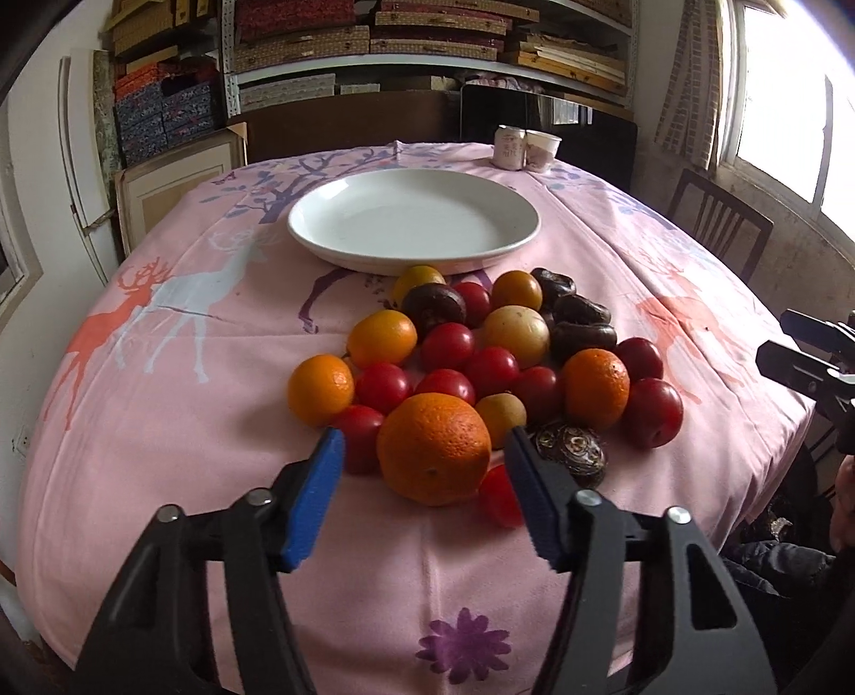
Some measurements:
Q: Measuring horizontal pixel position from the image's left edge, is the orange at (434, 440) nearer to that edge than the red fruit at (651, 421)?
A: yes
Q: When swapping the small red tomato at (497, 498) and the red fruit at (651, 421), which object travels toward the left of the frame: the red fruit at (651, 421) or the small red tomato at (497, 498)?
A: the red fruit
